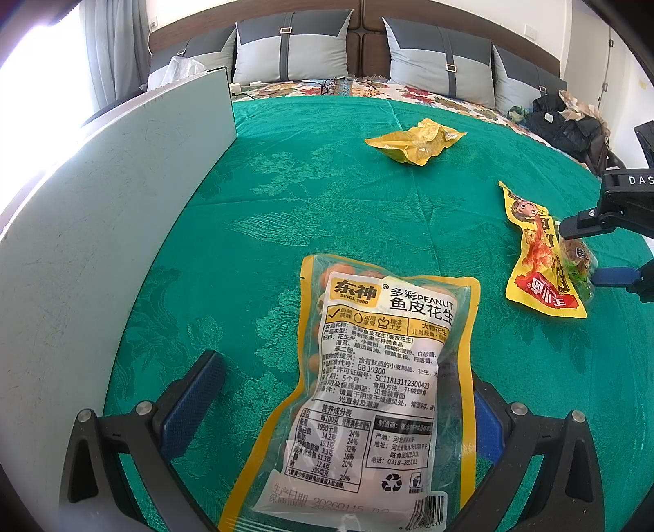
**Question:** In this picture, how far from the camera is the green bedspread near (x=327, y=205)?
[A] 18 cm
[B] 10 cm
**Answer:** [A] 18 cm

**Question:** How far apart are the green bedspread near (x=327, y=205) and the crumpled yellow pack near (x=417, y=141) in real space, point to point?
[A] 3 cm
[B] 6 cm
[C] 12 cm
[D] 24 cm
**Answer:** [C] 12 cm

**Question:** Is the spot at pixel (x=172, y=244) in excess of 7.8 cm from the lens?
[A] No
[B] Yes
**Answer:** [B] Yes

**Question:** What is the direct line distance between the spot at pixel (x=456, y=186) and the spot at pixel (x=172, y=244)?
[A] 39 cm
[B] 25 cm
**Answer:** [B] 25 cm

**Question:** please estimate depth for the crumpled yellow pack near (x=417, y=141)
[A] 21 cm
[B] 7 cm
[C] 14 cm
[D] 10 cm
**Answer:** [A] 21 cm

**Question:** How far away from the viewer does the spot at pixel (x=385, y=382) sit?
[A] 9 cm
[B] 15 cm
**Answer:** [A] 9 cm

**Question:** Estimate, in the real 3D scene, the distance from the spot at pixel (x=151, y=316) to the spot at pixel (x=209, y=333).
[A] 3 cm
[B] 4 cm
[C] 2 cm
**Answer:** [B] 4 cm

**Question:** For this image, determine the depth of the spot at pixel (x=151, y=316).
[A] 46 cm
[B] 12 cm
[C] 89 cm
[D] 24 cm
**Answer:** [B] 12 cm

